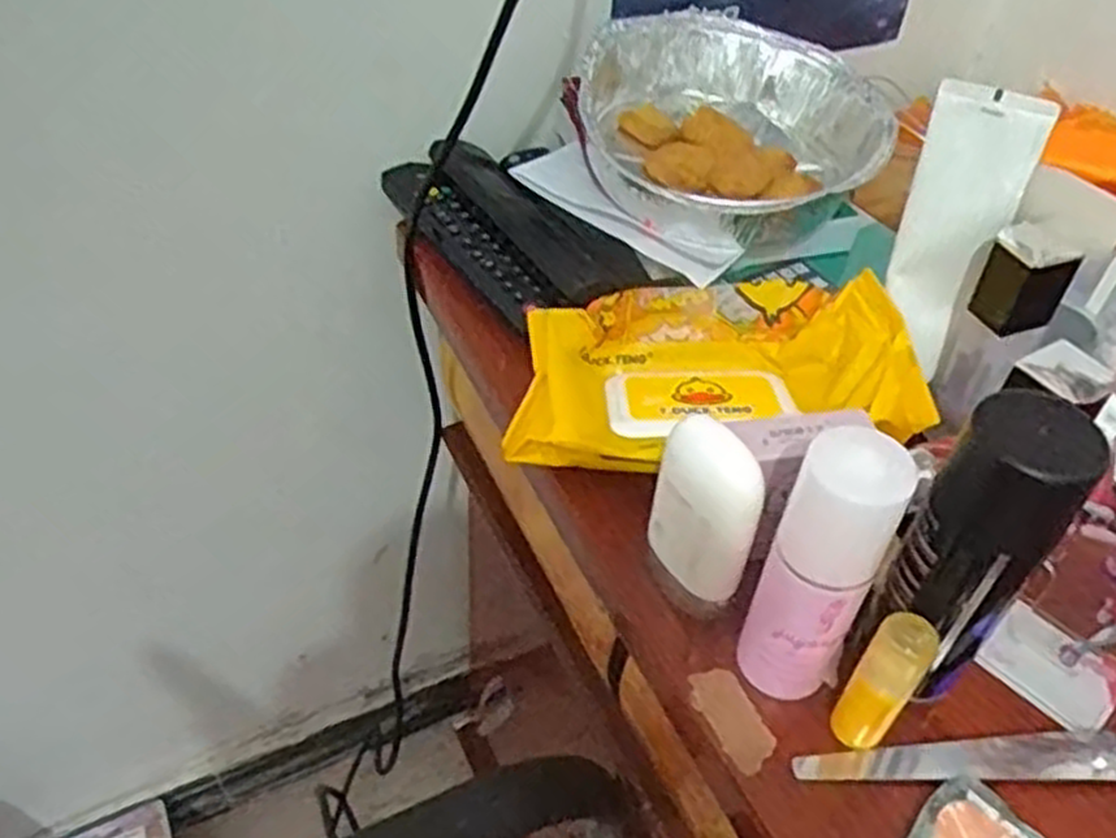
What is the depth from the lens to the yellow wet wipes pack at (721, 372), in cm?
47.2
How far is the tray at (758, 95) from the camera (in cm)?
56.1
